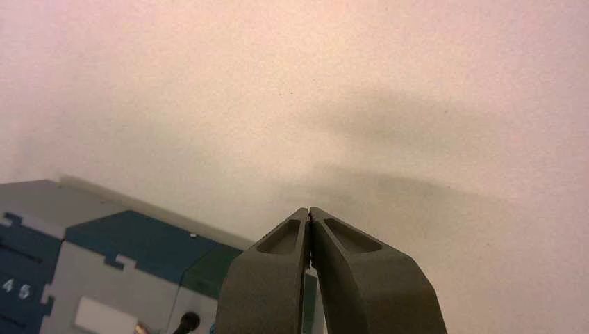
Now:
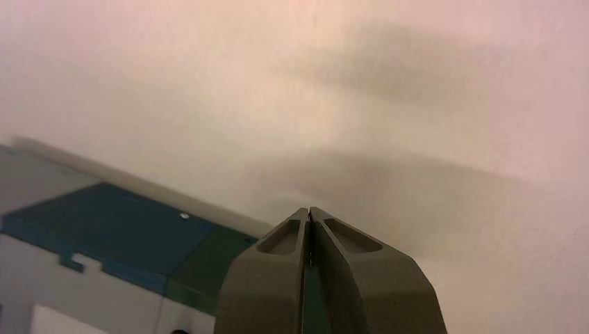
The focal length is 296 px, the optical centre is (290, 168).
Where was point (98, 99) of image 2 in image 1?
[131, 147]
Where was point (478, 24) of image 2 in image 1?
[402, 95]
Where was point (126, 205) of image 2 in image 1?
[149, 226]
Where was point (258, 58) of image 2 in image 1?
[252, 117]
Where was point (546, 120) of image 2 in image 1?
[456, 160]
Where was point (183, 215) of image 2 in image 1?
[191, 234]
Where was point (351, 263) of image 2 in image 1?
on the gripper
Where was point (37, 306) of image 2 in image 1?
[83, 298]
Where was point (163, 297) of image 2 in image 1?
[180, 286]
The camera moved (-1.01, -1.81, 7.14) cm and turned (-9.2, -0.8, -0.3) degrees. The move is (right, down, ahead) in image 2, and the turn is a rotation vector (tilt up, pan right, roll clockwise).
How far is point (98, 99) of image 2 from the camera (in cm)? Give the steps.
Same point in image 1: (131, 147)
Lens distortion: small
Corrected for the turn = (131, 147) rotated by (9.2, 0.8, 0.3) degrees = (133, 98)
Disparity in x = 133 - 98 = 35 px
Pixels from centre = 133 - 290 = -157 px
Depth = (focal length × move right - pixels from centre × move ahead) / disparity = (296 × (-1.01) - (-157) × 7.14) / 35 = (-298.96 - (-1120.98)) / 35 = 822.02 / 35 = 23.5 cm
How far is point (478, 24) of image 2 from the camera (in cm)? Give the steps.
Same point in image 1: (402, 95)
Lens distortion: small
Corrected for the turn = (402, 95) rotated by (9.2, 0.8, 0.3) degrees = (414, 42)
Disparity in x = 414 - 478 = -64 px
Pixels from centre = 414 - 290 = 124 px
Depth = (focal length × move right - pixels from centre × move ahead) / disparity = (296 × (-1.01) - 124 × 7.14) / (-64) = (-298.96 - 885.36) / (-64) = -1184.32 / (-64) = 18.5 cm
